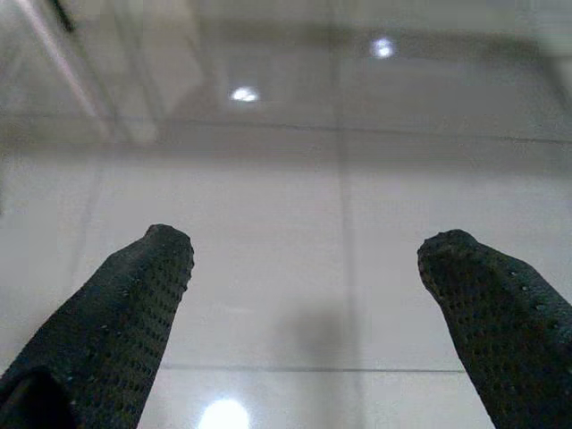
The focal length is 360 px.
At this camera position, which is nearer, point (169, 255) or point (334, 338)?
point (169, 255)

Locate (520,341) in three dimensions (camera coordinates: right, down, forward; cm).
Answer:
(4.3, 2.4, 6.6)

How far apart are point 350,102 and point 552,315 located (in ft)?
2.612

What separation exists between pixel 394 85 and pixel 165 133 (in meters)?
0.525

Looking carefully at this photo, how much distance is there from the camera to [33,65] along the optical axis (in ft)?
2.739

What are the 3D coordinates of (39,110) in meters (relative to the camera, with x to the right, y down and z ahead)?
(-0.545, -0.222, 0.801)

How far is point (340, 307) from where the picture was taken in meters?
0.602

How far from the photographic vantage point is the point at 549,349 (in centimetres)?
6.0

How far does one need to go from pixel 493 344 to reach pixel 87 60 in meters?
0.991

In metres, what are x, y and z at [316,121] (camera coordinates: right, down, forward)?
(0.069, -0.196, 0.793)

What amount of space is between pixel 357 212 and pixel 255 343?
0.305 m

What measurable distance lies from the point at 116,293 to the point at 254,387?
541 millimetres

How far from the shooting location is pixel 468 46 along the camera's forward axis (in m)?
0.868

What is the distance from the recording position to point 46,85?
821 mm

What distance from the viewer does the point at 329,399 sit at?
0.543m

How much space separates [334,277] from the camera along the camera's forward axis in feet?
2.052

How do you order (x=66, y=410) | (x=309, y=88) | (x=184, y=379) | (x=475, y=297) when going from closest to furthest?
(x=66, y=410)
(x=475, y=297)
(x=184, y=379)
(x=309, y=88)

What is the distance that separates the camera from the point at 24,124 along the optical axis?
0.794 metres

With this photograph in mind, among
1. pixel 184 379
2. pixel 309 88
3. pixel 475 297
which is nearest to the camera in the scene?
pixel 475 297

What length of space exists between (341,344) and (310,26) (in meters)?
0.732

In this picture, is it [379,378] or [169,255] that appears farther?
[379,378]

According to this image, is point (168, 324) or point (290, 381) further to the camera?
point (290, 381)

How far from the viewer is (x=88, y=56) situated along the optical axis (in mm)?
840
